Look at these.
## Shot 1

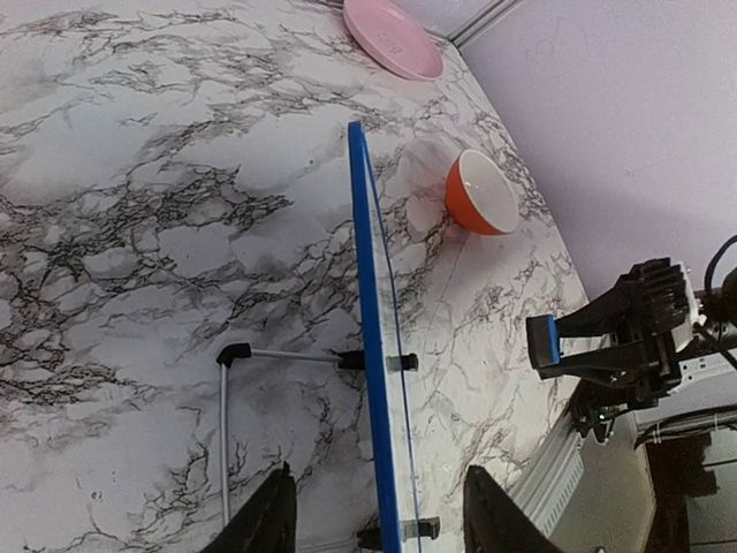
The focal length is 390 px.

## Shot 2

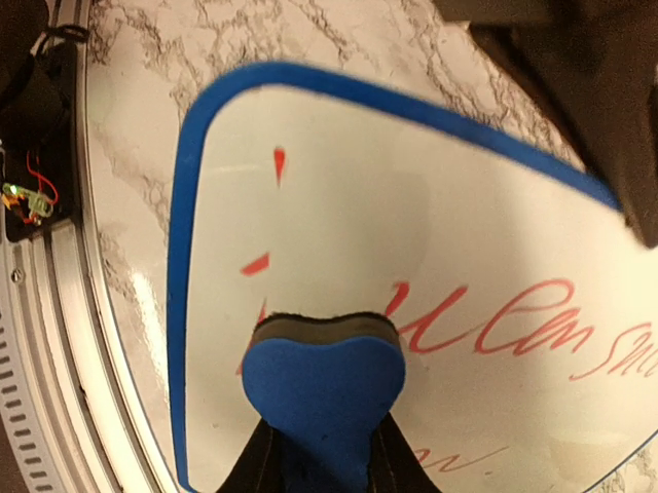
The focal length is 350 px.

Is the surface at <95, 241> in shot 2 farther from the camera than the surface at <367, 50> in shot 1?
No.
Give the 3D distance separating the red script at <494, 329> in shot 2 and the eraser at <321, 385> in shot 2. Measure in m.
0.052
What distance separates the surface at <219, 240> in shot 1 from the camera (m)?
0.282
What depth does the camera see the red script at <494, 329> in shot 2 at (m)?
0.089
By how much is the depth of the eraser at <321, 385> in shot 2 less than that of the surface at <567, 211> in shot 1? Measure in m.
0.674
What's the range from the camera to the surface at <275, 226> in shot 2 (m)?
0.075
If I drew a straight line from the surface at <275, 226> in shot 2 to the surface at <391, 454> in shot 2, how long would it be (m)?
0.056
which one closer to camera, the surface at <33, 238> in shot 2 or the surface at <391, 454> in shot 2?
surface at <391, 454> in shot 2
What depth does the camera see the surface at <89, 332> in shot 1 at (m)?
0.203
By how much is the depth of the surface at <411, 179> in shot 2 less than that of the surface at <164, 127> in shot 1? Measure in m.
0.206
